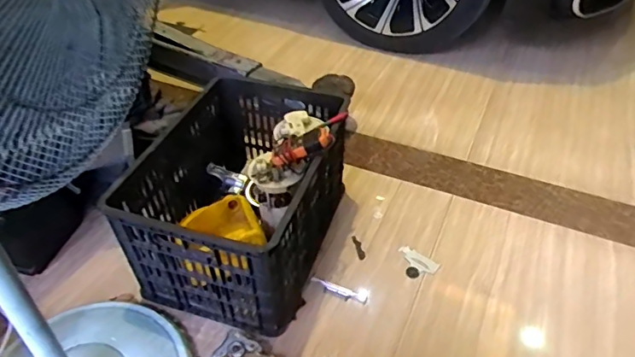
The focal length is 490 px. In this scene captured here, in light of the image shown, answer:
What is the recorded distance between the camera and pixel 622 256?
3.642 feet

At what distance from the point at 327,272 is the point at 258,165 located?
29.2 cm

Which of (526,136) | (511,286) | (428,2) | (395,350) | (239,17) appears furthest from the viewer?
(239,17)

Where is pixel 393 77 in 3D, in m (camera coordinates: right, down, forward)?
(0.273, -0.362, 1.741)

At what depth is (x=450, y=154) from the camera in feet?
4.639

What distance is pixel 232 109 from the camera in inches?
47.48

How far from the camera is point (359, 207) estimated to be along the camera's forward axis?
4.036 ft

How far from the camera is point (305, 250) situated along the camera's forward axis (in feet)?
3.327

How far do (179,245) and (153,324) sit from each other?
0.659 ft

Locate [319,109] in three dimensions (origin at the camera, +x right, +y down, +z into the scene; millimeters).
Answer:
(5, -164, 1158)

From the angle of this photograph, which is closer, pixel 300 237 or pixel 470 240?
pixel 300 237

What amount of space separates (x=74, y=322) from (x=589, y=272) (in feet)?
3.506

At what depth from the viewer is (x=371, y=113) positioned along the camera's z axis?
1561 mm

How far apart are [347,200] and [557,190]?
0.547 m

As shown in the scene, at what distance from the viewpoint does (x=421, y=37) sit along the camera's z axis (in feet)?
5.886

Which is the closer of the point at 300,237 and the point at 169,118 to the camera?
the point at 300,237

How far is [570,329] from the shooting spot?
0.957 metres

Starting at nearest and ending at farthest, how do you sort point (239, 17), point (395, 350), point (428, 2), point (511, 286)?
point (395, 350) < point (511, 286) < point (428, 2) < point (239, 17)

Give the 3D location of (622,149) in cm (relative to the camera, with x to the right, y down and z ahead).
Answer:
(85.4, -8.0, 136.1)

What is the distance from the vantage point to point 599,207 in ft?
3.991

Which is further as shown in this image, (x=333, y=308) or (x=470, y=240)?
(x=470, y=240)

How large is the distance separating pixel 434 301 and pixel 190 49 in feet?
3.697

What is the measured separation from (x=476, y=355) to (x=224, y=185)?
68.2cm
